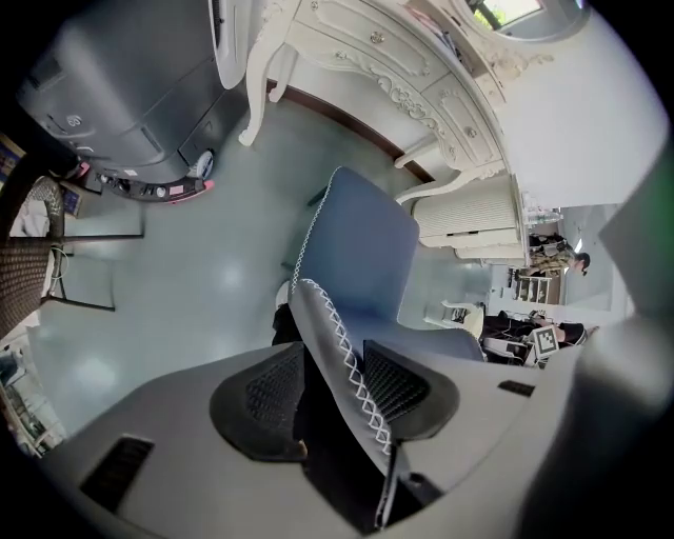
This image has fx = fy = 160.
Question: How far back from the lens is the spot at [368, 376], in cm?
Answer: Somewhere near 10.0 cm.

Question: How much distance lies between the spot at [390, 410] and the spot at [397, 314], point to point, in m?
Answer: roughly 0.476 m

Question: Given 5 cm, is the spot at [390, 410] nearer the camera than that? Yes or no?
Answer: No.

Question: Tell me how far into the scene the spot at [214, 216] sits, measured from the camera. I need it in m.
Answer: The spot at [214, 216] sits about 0.594 m away.

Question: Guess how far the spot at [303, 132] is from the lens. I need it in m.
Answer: It's roughly 0.747 m from the lens.

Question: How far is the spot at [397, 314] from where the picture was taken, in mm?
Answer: Somewhere near 513 mm.

